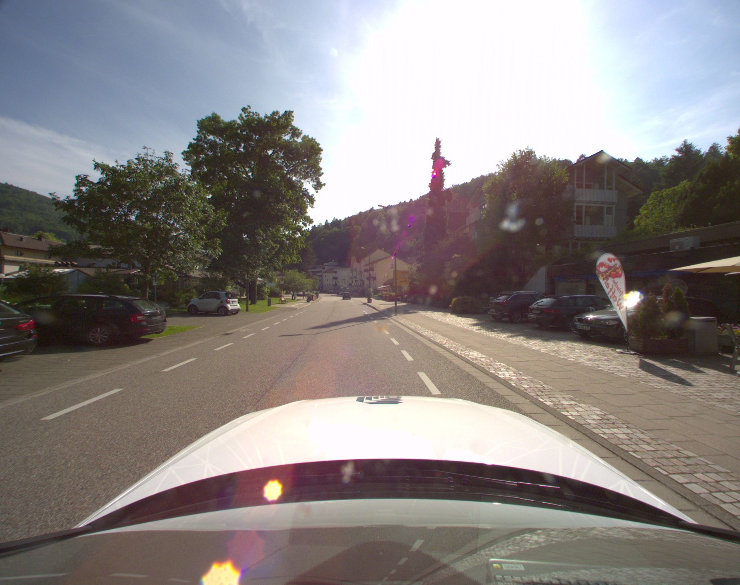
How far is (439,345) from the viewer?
25.9 ft

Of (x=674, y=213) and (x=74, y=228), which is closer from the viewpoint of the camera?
(x=74, y=228)

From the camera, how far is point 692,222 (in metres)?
20.5

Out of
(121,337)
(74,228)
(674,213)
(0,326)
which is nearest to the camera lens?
(0,326)

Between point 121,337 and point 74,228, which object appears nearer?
point 121,337

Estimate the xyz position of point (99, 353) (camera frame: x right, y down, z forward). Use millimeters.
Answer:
(-7060, 1585, 7081)

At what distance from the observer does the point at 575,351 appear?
7.13 meters

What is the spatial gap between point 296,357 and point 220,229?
7082 mm

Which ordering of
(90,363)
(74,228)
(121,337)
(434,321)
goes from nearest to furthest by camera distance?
(90,363), (121,337), (74,228), (434,321)

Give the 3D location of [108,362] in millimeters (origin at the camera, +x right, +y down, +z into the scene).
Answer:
(-6111, 1631, 6357)

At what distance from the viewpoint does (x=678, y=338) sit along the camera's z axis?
6.90 metres

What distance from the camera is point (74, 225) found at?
889 centimetres

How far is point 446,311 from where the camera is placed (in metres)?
20.1

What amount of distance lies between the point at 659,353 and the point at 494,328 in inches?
202

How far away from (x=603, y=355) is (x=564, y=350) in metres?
0.80

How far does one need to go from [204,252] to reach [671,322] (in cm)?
1483

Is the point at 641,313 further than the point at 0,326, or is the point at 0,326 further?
the point at 641,313

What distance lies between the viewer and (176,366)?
5974mm

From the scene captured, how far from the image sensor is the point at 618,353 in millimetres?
6854

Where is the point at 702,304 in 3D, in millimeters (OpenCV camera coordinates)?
(10110, 408, 8543)

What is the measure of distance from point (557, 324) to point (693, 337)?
4.05 metres

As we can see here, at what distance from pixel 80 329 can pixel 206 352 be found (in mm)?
3761

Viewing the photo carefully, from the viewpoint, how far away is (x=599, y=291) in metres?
15.4
